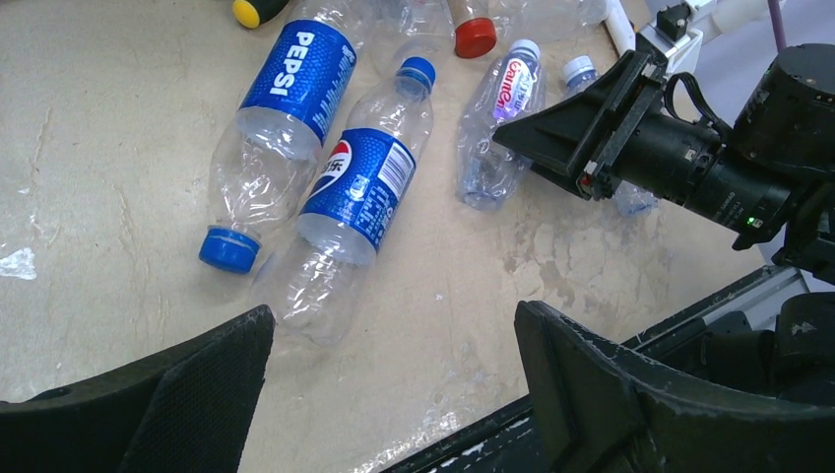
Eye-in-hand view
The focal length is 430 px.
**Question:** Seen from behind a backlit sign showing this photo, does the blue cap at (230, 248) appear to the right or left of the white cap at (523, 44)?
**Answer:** right

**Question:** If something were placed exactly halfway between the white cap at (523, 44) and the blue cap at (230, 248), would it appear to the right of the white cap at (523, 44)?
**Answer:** no

